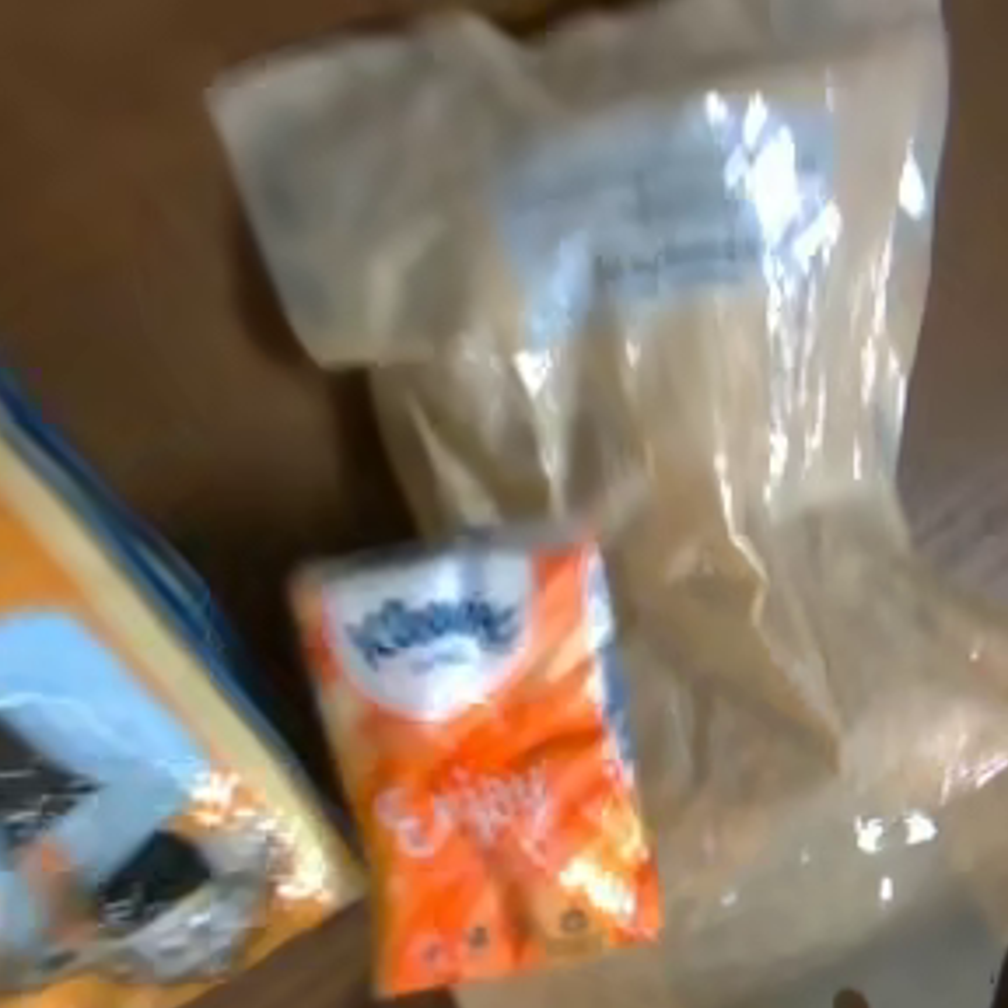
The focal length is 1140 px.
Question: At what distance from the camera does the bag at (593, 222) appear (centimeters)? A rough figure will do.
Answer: That's 20 centimeters.

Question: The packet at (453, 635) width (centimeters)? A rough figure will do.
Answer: Maybe 5 centimeters.

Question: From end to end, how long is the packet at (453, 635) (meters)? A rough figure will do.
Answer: Somewhere around 0.07 meters.

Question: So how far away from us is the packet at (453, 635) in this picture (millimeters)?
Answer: Maybe 186 millimeters.

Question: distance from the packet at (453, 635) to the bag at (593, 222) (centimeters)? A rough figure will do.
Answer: ~8 centimeters

